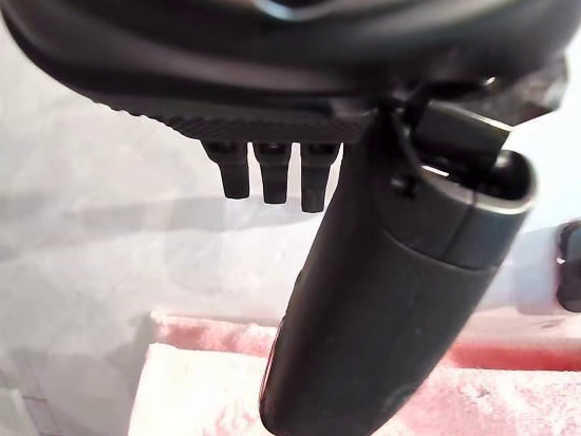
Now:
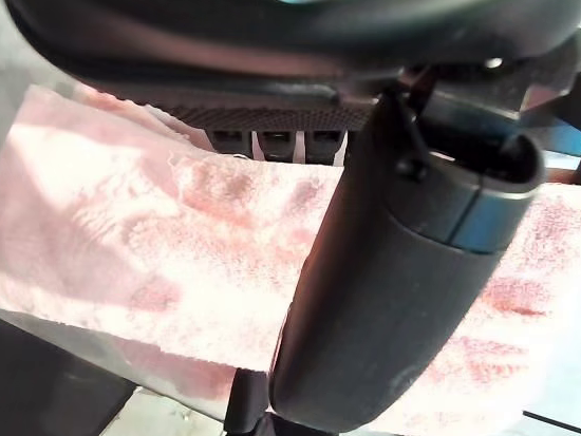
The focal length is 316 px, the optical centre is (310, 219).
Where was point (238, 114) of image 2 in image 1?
on the gripper
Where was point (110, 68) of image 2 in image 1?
on the gripper
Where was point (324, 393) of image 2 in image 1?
on the gripper
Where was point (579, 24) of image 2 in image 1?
on the gripper
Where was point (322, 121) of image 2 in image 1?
on the gripper
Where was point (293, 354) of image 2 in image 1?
on the gripper
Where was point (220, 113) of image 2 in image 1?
on the gripper
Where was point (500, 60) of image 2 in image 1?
on the gripper
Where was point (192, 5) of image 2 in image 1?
on the gripper
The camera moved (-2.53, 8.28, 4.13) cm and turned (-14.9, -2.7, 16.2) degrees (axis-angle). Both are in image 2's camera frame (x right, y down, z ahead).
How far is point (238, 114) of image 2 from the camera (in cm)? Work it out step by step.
Same point in image 1: it moves with the camera, so can't triangulate
Estimated depth ≈ 5.5 cm
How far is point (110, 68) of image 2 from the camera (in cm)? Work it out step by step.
Same point in image 1: it moves with the camera, so can't triangulate
Estimated depth ≈ 5.1 cm
